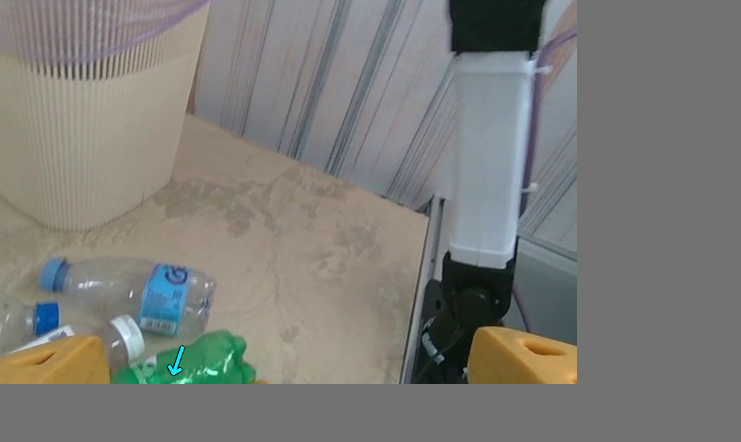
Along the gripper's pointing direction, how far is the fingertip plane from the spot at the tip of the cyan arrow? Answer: Roughly 18.7 centimeters.
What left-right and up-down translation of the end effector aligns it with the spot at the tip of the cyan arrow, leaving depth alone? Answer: 8.6 centimeters to the left and 22.0 centimeters down to line up with the spot at the tip of the cyan arrow.
